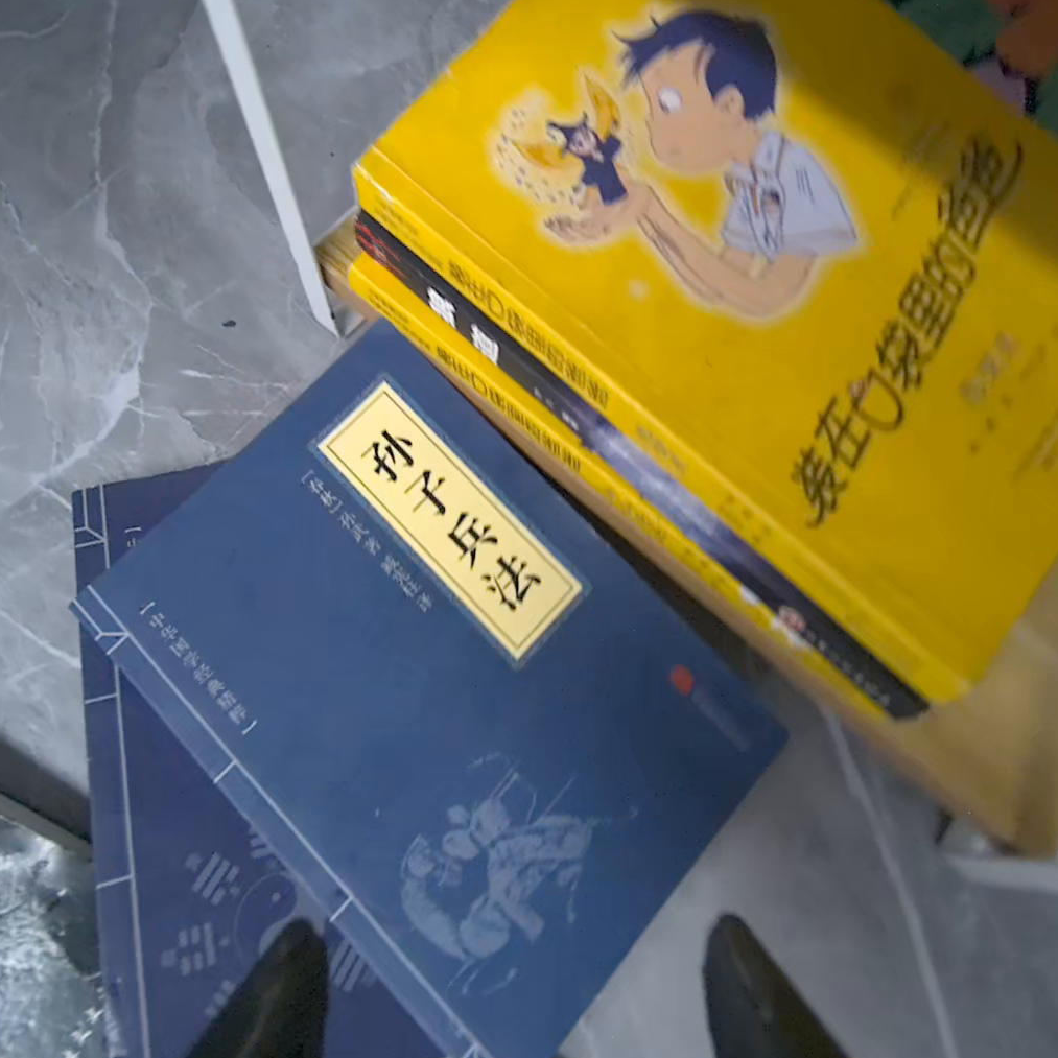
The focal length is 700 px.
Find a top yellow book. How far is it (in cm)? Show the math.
Position in the image: (833, 291)
Edge pixels: (623, 474), (960, 68)
Apparent span = √((960 − 623)² + (474 − 68)²) = 528 px
Physical span ≈ 15.6 cm
Distance from the camera = focal length × physical span ÷ apparent span = 700 × 15.6 ÷ 528 = 20.7 cm
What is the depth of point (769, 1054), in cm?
7.0
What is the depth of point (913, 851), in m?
0.235
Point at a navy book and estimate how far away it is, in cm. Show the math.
Position in the image: (486, 744)
Edge pixels: (228, 463), (646, 924)
Apparent span = √((646 − 228)² + (924 − 463)²) = 622 px
Physical span ≈ 18.2 cm
Distance from the camera = focal length × physical span ÷ apparent span = 700 × 18.2 ÷ 622 = 20.5 cm
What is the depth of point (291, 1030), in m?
0.080
